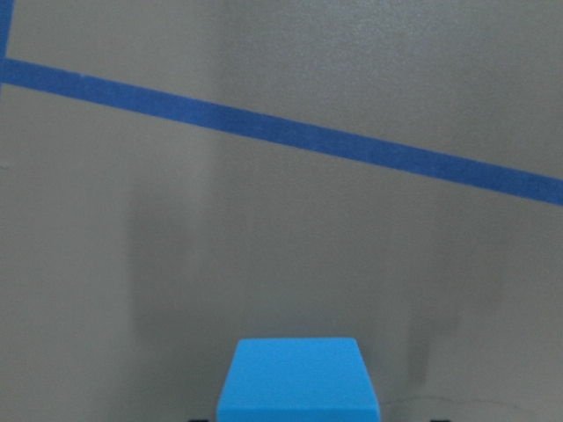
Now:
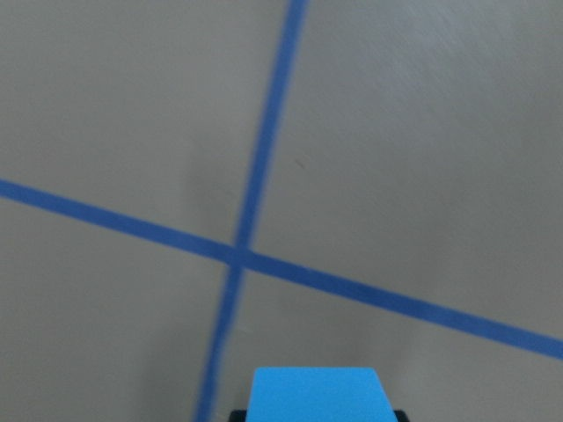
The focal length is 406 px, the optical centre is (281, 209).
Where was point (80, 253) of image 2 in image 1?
out of view
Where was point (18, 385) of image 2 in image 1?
out of view
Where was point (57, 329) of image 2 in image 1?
out of view
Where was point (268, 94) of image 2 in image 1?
out of view
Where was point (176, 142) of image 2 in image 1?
out of view
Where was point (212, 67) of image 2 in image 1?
out of view
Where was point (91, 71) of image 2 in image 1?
out of view
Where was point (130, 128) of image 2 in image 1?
out of view
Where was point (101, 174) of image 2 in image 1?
out of view
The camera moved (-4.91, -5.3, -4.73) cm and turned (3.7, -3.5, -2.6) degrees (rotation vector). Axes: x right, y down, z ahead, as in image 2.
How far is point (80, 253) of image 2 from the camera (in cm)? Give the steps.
Match in image 1: out of view, so can't triangulate
Depth by eye ≈ 23.5 cm
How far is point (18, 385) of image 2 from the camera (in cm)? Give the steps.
Match in image 1: out of view, so can't triangulate
Depth by eye ≈ 24.4 cm
